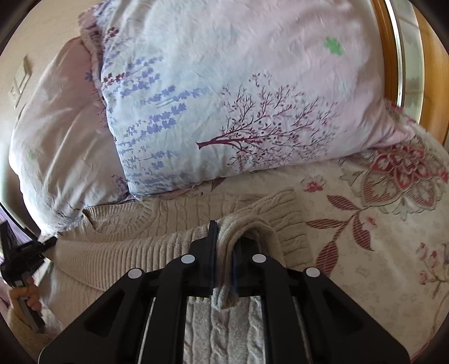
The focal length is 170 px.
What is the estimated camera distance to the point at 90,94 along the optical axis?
18.5 centimetres

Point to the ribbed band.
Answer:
(118, 252)

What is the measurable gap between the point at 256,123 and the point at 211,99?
4.8 centimetres

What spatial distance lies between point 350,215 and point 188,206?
0.176 metres

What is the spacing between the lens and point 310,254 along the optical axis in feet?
0.377

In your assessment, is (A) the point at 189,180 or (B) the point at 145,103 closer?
(B) the point at 145,103

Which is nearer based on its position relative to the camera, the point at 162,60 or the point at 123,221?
the point at 162,60

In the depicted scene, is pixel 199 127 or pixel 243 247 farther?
pixel 199 127

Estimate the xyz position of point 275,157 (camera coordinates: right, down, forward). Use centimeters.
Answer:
(5.2, -2.5, 16.8)

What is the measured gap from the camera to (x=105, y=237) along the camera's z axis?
22.2 cm

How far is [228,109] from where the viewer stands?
0.485ft

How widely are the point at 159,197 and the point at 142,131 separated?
0.307ft

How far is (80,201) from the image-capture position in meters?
0.248

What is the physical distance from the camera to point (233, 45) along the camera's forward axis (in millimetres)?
122

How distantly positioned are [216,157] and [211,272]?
0.408 feet

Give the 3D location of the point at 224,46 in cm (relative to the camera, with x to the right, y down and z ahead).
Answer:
(0.0, -12.7, 12.4)

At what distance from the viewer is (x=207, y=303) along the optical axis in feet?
0.339

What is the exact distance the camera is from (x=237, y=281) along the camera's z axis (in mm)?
67
